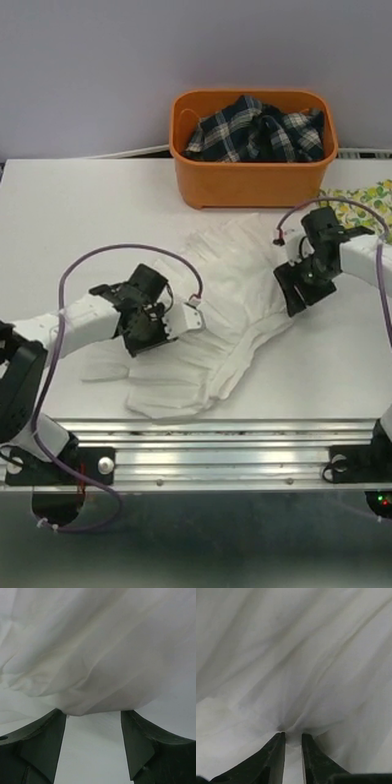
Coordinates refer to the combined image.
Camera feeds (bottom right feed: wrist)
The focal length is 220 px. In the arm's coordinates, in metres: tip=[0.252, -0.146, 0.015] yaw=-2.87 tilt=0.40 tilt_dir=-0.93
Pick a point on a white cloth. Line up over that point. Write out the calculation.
White cloth: pixel (305, 661)
Where the gripper would land: (292, 737)
Gap right in the picture ~ 0.009 m
Gap up in the picture ~ 0.054 m
Picture right, in the arm's axes = (cos(yaw), sin(yaw)) = (cos(-2.87), sin(-2.87)) = (-0.963, -0.268)
Picture up, in the arm's axes = (-sin(yaw), cos(yaw)) = (0.268, -0.963)
Move = gap right * picture right + gap up * picture up = 0.009 * (-0.963, -0.268) + 0.054 * (0.268, -0.963) = (0.006, -0.054) m
Target = tip + move = (0.252, -0.146) + (0.006, -0.054) = (0.258, -0.200) m
Length of the move = sqrt(0.006**2 + (-0.054)**2) = 0.054 m
Lined up before the move (within 0.02 m)? 0.054 >= 0.02, so no
